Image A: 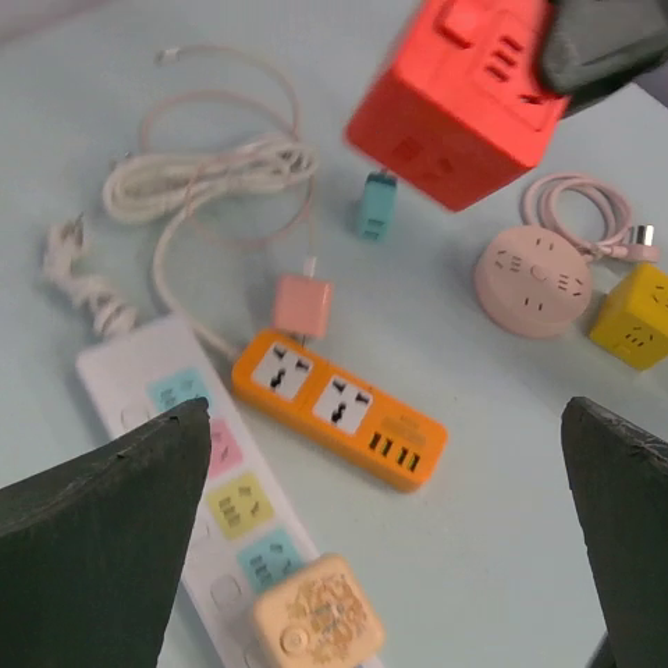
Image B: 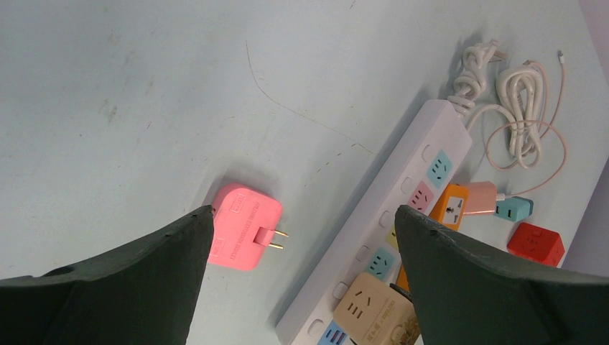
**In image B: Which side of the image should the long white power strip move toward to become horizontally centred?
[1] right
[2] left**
2

